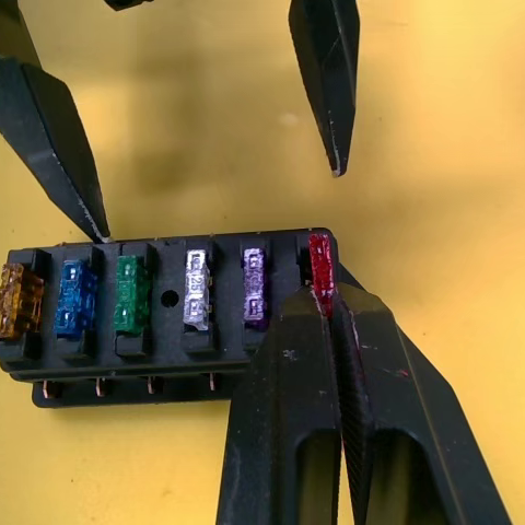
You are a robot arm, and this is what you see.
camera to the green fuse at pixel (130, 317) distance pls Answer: 10.4 centimeters
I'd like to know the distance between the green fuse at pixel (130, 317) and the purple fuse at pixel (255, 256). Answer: 3.4 centimeters
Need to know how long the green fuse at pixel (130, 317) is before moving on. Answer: 1.9 centimeters
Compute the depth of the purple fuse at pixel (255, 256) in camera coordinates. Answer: 10.7 centimeters
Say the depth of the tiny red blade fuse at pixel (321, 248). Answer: 10.7 centimeters
